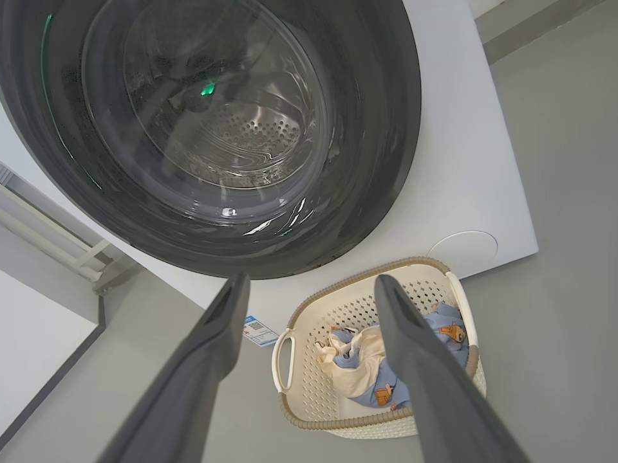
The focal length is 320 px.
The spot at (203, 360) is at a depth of 2.9 inches.
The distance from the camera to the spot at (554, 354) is 16.3 inches.
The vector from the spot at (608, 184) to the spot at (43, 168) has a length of 33.5 inches.
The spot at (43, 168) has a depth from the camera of 15.7 inches.
